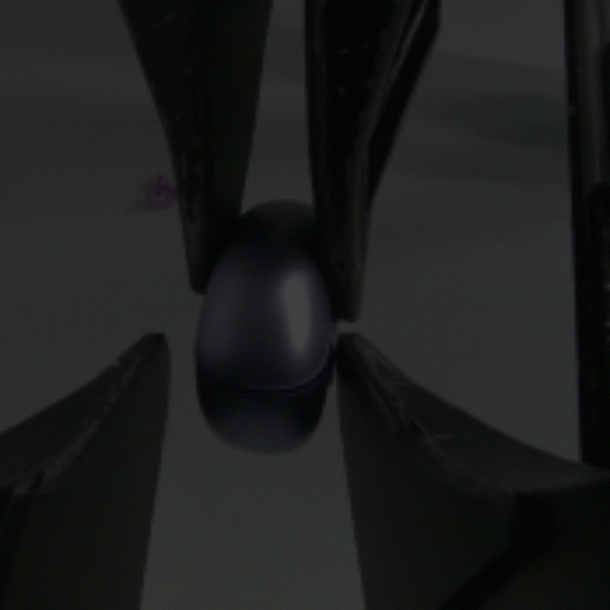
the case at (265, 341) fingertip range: 3.2 centimeters
